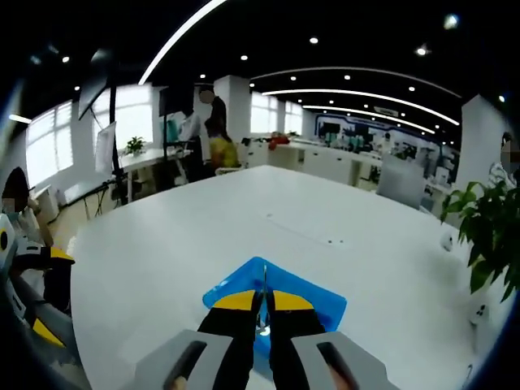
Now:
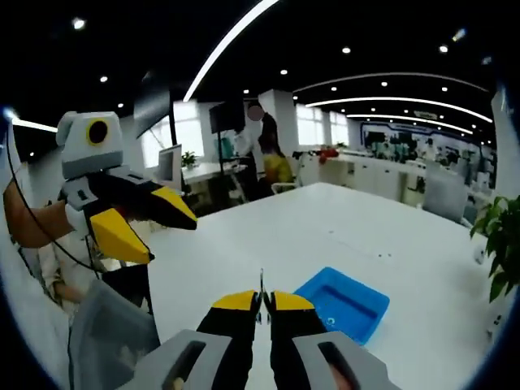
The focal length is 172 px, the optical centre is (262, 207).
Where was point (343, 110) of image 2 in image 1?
[300, 101]
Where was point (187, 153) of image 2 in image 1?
[134, 138]
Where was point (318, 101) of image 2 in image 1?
[275, 90]
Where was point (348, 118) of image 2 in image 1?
[304, 108]
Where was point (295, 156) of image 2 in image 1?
[244, 142]
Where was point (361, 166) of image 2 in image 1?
[311, 153]
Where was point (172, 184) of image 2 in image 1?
[106, 167]
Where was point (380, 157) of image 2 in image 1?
[333, 147]
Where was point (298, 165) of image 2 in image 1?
[247, 151]
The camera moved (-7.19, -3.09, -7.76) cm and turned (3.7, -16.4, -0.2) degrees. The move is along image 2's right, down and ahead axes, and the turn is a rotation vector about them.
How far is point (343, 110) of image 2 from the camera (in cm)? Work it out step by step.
In image 1: (300, 101)
Lens distortion: too large to triangulate
Estimated depth ~ 516.5 cm
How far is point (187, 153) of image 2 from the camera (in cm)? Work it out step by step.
In image 1: (134, 138)
Lens distortion: too large to triangulate
Estimated depth ~ 287.5 cm
